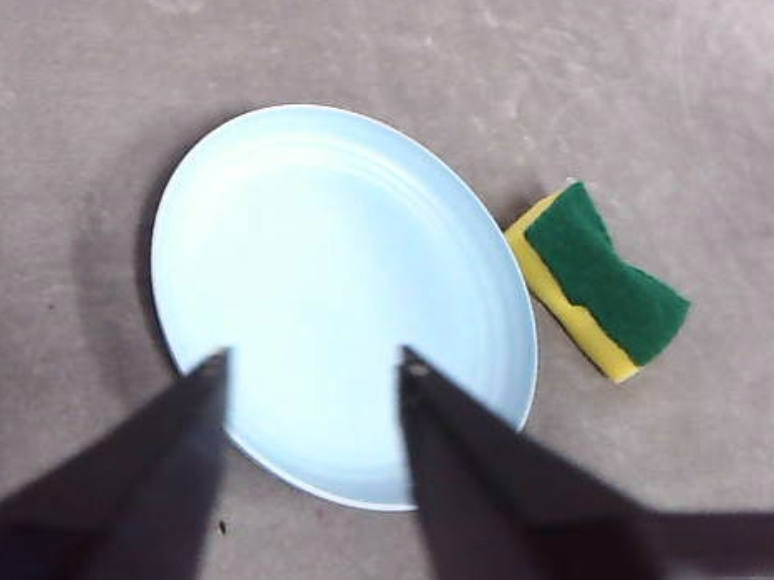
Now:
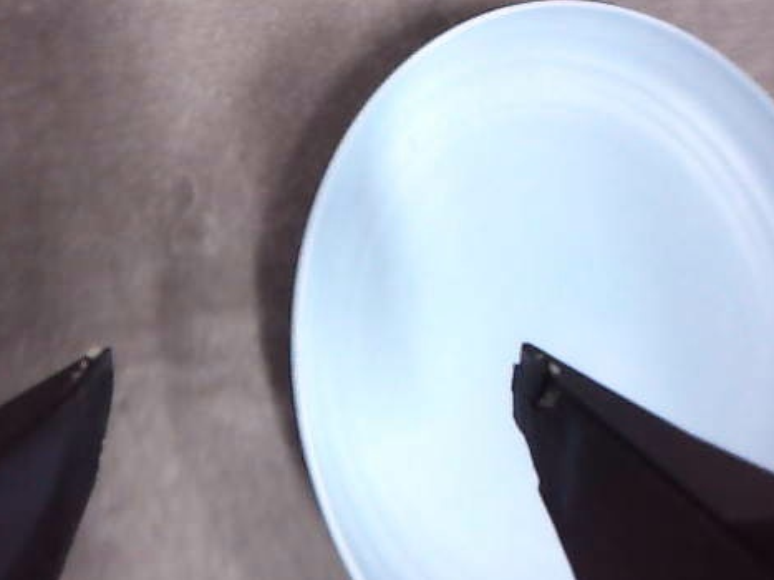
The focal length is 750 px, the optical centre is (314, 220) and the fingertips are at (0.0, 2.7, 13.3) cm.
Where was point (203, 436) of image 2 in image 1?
[99, 328]
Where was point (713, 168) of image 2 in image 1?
[421, 206]
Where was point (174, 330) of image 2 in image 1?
[82, 269]
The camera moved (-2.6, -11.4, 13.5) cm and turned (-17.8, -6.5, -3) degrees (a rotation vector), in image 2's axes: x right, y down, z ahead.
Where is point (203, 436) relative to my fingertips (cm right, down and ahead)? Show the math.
Match in image 1: (99, 328)
Lens distortion: small
Corrected for the turn = (99, 328) rotated by (17.8, 6.5, 3) degrees = (189, 84)
Shift in y = 84 − 436 = -352 px
Pixels from centre = 84 − 220 = -136 px
Depth = (focal length × move down − pixels from centre × move ahead) ÷ shift = (750 × (-11.4) − (-136) × 13.5) ÷ (-352) = (-8550 − (-1836)) ÷ (-352) = -6714 ÷ (-352) = 19.1 cm
Right of the camera = (x − centre x) × depth ÷ focal length = (203 − 314) × 19.1 ÷ 750 = -2.8 cm
Down from the camera = (y − centre y) × depth ÷ focal length = (436 − 220) × 19.1 ÷ 750 = 5.5 cm
From the fingertips = (right, down, depth) − fingertips = (-2.8, 5.5, 19.1) − (0.0, 2.7, 13.3) = (-2.8, 2.8, 5.8) cm
Would closing now pinch that exact spot? no
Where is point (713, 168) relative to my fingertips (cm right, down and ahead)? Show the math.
Match in image 1: (421, 206)
Lens distortion: small
Corrected for the turn = (421, 206) rotated by (17.8, 6.5, 3) degrees = (526, -31)
Shift in y = -31 − 168 = -199 px
Pixels from centre = -31 − 220 = -251 px
Depth = (focal length × move down − pixels from centre × move ahead) ÷ shift = (750 × (-11.4) − (-251) × 13.5) ÷ (-199) = (-8550 − (-3388.5)) ÷ (-199) = -5161.5 ÷ (-199) = 25.9 cm
Right of the camera = (x − centre x) × depth ÷ focal length = (713 − 314) × 25.9 ÷ 750 = 13.8 cm
Down from the camera = (y − centre y) × depth ÷ focal length = (168 − 220) × 25.9 ÷ 750 = -1.8 cm
From the fingertips = (right, down, depth) − fingertips = (13.8, -1.8, 25.9) − (0.0, 2.7, 13.3) = (13.8, -4.5, 12.6) cm
Would closing now pinch that exact spot? no
